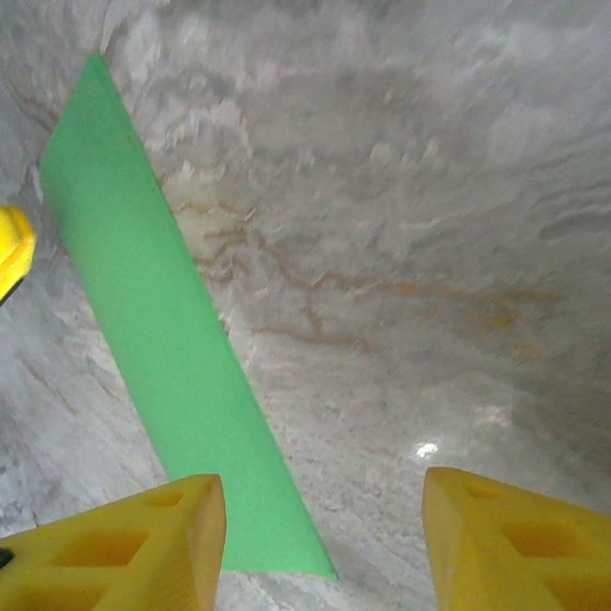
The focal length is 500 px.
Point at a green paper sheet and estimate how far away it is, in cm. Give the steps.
Location: (187, 385)
Opposite edges: (64, 113), (272, 571)
Apparent span = sqrt((272 - 64)**2 + (571 - 113)**2) = 503 px
Real span ~ 20.3 cm
Distance = focal length * real span / apparent span = 500 * 20.3 / 503 = 20.2 cm
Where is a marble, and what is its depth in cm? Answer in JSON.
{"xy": [446, 206], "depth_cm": 9.3}
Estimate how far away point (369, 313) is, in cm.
11.6
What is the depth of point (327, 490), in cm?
15.1
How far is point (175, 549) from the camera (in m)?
0.066
